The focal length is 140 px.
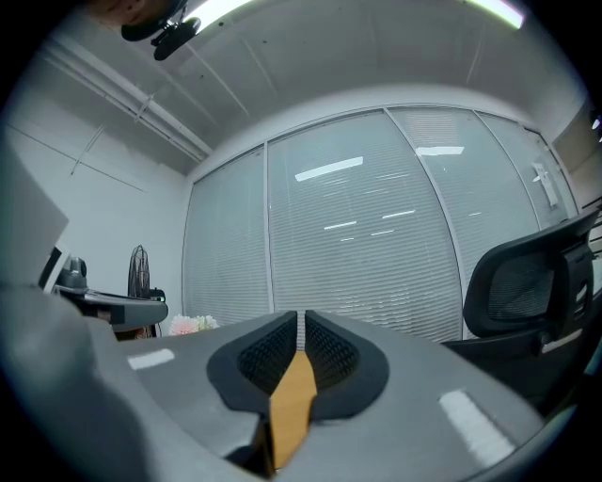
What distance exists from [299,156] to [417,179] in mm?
835

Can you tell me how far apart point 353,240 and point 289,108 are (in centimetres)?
152.9

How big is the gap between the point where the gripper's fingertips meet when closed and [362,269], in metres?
0.690

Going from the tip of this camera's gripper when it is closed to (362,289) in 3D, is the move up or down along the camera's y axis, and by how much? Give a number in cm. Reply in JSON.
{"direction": "down", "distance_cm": 20.4}

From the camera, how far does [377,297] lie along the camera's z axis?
0.650m

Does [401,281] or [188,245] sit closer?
[401,281]

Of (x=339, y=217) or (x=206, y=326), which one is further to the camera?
(x=339, y=217)

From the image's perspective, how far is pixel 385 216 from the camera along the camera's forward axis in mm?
722

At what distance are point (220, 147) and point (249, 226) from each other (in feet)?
4.242

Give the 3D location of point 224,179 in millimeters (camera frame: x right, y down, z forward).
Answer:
(-776, -608, 1258)

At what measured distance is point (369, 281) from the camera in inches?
26.82

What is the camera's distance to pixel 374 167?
0.798m

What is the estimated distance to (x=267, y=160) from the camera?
1.107 meters

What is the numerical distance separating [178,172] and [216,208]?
116.6 centimetres

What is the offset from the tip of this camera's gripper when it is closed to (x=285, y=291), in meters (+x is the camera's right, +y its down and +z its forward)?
(-0.091, 0.254, 0.711)

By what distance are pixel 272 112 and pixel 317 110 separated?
0.570 m

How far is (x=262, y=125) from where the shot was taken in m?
1.255

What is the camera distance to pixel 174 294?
1105 mm

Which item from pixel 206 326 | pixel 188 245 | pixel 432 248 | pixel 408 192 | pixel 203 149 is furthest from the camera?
pixel 203 149

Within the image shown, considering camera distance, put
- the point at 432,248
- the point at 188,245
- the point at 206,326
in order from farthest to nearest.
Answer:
the point at 188,245
the point at 432,248
the point at 206,326

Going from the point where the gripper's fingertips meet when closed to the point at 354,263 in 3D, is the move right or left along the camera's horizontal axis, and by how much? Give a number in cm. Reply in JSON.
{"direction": "right", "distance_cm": 28.6}

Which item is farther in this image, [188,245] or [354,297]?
[188,245]

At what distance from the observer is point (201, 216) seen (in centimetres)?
125.4

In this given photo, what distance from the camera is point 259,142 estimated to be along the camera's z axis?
118.0cm

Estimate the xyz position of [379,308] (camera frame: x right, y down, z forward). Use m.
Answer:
(0.396, 0.349, 0.634)

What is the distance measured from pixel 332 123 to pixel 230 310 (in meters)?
1.685

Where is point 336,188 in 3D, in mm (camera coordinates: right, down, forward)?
(216, -323, 852)
